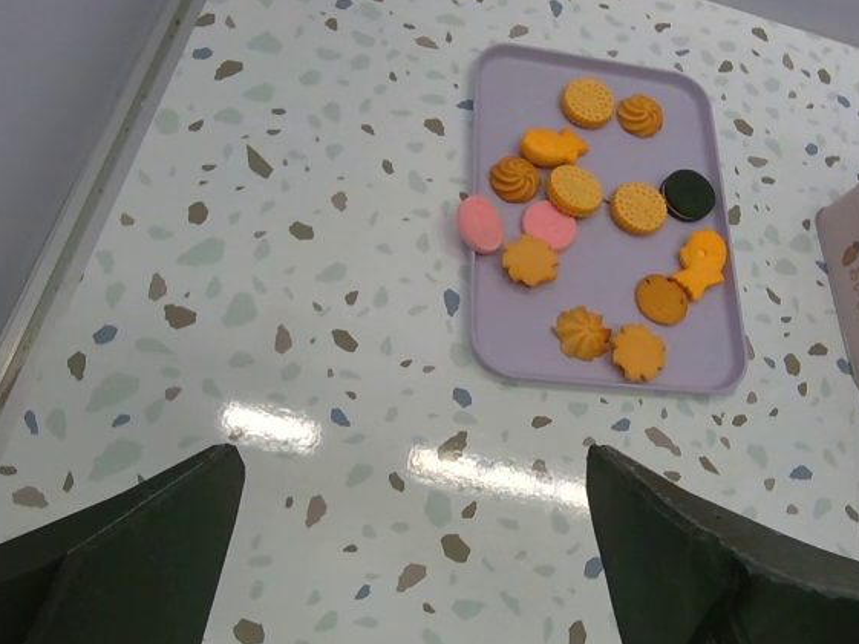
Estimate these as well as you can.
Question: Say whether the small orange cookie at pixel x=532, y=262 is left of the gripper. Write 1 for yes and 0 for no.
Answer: 0

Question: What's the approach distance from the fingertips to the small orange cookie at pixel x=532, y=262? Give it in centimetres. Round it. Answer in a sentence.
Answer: Only counting the approach direction, the small orange cookie at pixel x=532, y=262 is forward of the fingertip plane by 27 cm.

